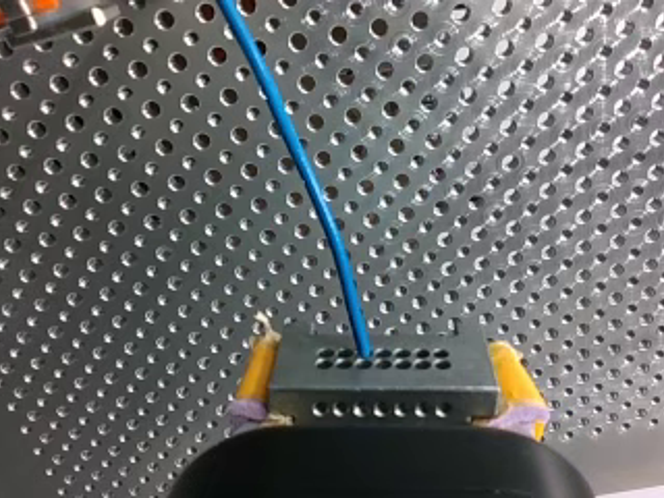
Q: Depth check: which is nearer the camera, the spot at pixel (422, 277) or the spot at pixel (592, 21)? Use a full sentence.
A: Weighing the spot at pixel (422, 277) against the spot at pixel (592, 21) for camera distance, the nearer is the spot at pixel (592, 21).
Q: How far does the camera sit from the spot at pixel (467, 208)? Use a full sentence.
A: The z-distance from the camera to the spot at pixel (467, 208) is 35.0 cm.
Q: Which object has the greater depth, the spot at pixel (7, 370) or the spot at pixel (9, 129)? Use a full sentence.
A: Ranking the spot at pixel (7, 370) and the spot at pixel (9, 129) by depth, the farther comes out as the spot at pixel (7, 370).
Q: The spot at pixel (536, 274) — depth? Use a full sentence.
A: The range from the camera to the spot at pixel (536, 274) is 36.9 cm.
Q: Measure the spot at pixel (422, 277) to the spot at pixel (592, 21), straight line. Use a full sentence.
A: Measured in 3D, the distance from the spot at pixel (422, 277) to the spot at pixel (592, 21) is 16.3 cm.
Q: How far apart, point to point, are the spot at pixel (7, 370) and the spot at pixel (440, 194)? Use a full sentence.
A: The estimated distance from the spot at pixel (440, 194) to the spot at pixel (7, 370) is 29.1 cm.
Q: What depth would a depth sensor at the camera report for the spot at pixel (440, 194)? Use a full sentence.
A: The distance between the camera and the spot at pixel (440, 194) comes out to 34.6 cm.
